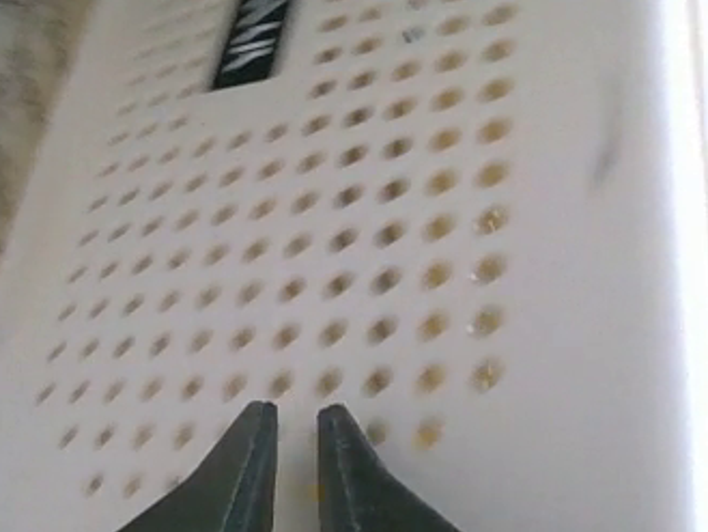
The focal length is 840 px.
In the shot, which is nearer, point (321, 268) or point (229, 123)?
point (321, 268)

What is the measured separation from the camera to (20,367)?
0.188 meters

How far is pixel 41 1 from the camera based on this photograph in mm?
278

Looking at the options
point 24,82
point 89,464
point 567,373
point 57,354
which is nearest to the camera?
point 567,373

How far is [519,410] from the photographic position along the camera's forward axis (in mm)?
135

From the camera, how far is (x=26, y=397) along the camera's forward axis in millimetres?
182

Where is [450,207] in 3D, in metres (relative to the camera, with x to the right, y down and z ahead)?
(0.018, -0.011, 0.160)

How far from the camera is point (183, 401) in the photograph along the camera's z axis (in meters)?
0.162

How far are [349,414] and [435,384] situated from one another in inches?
0.70

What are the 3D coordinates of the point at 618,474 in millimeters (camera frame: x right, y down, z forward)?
(39, 31, 124)

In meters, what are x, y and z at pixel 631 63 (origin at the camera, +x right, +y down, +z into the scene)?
(0.052, -0.038, 0.160)

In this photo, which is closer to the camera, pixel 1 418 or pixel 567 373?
pixel 567 373

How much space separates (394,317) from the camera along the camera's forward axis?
0.497 ft

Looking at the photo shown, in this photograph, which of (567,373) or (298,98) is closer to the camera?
(567,373)

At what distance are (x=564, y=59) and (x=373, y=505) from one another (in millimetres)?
107

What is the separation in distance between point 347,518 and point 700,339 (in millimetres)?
71

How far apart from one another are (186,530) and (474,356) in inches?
2.74

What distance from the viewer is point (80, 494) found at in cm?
16.1

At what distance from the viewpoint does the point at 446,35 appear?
184 mm

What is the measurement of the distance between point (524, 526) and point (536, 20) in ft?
0.339

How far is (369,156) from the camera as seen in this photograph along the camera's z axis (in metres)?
0.174

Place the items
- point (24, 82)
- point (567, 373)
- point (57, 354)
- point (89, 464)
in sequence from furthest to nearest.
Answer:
point (24, 82) > point (57, 354) > point (89, 464) > point (567, 373)

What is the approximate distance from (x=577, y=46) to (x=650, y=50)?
0.014 meters
